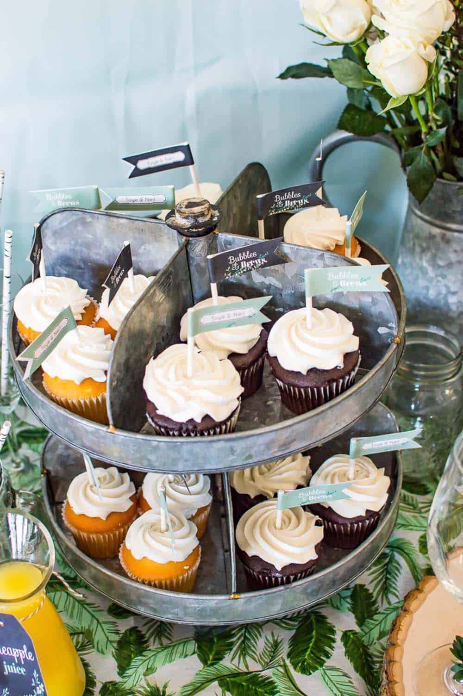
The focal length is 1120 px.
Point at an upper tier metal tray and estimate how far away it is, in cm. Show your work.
Location: (160, 328)
Endpoints: (12, 317), (397, 359)
Apparent size = sqrt((397 - 12)^2 + (359 - 317)^2) = 387 px
True size: about 30.8 cm
Distance from the camera = focal length * true size / apparent size = 1120 * 30.8 / 387 = 89.1 cm
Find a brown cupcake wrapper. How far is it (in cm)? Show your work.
Location: (203, 433)
Endpoints: (154, 431), (236, 423)
Apparent size = sqrt((236 - 154)^2 + (431 - 423)^2) = 82 px
True size: about 6.2 cm
Distance from the camera = focal length * true size / apparent size = 1120 * 6.2 / 82 = 84.7 cm
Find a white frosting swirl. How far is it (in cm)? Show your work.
Location: (194, 389)
Endpoints: (145, 375), (240, 394)
Apparent size = sqrt((240 - 145)^2 + (394 - 375)^2) = 97 px
True size: about 7.3 cm
Distance from the camera = focal length * true size / apparent size = 1120 * 7.3 / 97 = 84.3 cm
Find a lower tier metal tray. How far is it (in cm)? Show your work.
Location: (220, 551)
Endpoints: (67, 559), (392, 529)
Apparent size = sqrt((392 - 67)^2 + (559 - 529)^2) = 326 px
True size: about 26.5 cm
Distance from the camera = focal length * true size / apparent size = 1120 * 26.5 / 326 = 91.0 cm
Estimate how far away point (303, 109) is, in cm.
117.7
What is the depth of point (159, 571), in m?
0.886
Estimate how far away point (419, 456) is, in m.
1.073
